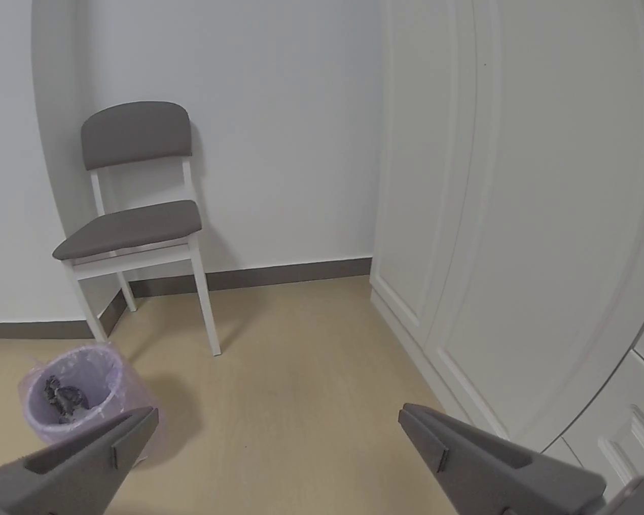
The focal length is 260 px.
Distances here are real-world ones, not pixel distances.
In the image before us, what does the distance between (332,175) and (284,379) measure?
30.81 inches

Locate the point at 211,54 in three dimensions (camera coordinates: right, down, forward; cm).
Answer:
(-35.2, -72.2, 73.9)

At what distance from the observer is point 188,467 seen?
1.395 feet

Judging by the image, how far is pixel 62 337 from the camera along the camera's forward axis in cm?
68.6

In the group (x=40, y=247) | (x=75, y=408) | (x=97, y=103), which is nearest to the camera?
(x=75, y=408)

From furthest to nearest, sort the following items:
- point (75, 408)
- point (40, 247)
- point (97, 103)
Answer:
point (97, 103), point (40, 247), point (75, 408)

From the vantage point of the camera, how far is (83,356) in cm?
40.6

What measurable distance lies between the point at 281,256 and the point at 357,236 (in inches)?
14.12

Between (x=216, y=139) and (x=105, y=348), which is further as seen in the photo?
(x=216, y=139)

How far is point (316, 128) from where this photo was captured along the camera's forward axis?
0.959 meters

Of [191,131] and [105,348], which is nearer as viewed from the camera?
[105,348]

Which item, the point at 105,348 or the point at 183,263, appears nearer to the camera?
the point at 105,348

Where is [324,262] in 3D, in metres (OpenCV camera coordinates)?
(0.014, 0.024, 1.207)

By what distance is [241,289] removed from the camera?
1134mm

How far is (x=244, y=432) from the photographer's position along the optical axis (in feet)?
1.750

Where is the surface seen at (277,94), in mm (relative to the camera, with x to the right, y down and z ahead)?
(-142, -596, 867)

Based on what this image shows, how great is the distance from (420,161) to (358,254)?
0.629 meters

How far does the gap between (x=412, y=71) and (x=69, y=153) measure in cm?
107.8

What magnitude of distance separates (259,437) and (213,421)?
0.128m

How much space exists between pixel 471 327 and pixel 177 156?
1.051m

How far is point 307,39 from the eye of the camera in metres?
0.808

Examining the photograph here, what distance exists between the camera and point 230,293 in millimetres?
1088

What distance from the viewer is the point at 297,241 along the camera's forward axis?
1.132 metres
